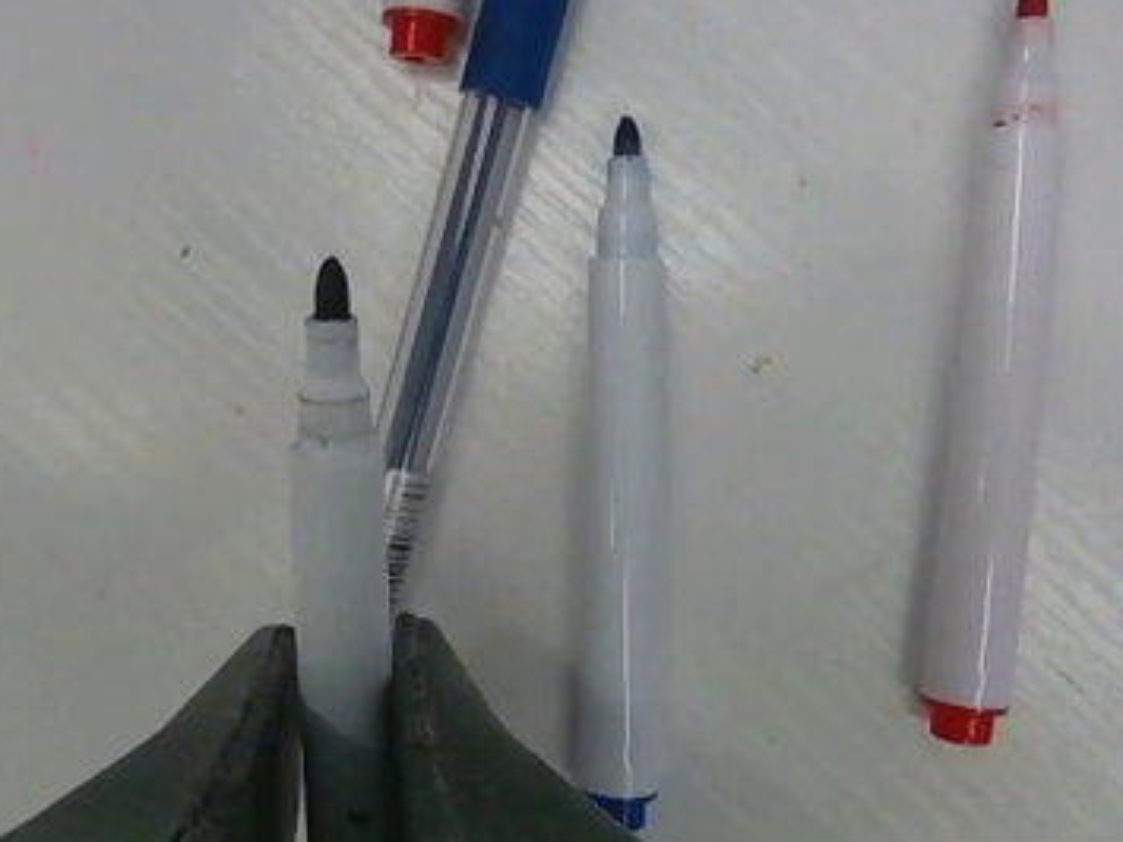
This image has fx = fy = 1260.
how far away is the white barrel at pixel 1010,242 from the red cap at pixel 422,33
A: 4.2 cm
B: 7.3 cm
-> B
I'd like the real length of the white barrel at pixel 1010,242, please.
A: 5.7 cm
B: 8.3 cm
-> B
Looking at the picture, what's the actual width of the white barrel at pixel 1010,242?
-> 1.0 cm
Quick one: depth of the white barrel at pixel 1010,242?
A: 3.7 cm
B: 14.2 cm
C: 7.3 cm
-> B
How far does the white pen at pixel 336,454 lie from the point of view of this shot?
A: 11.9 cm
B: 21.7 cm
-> A
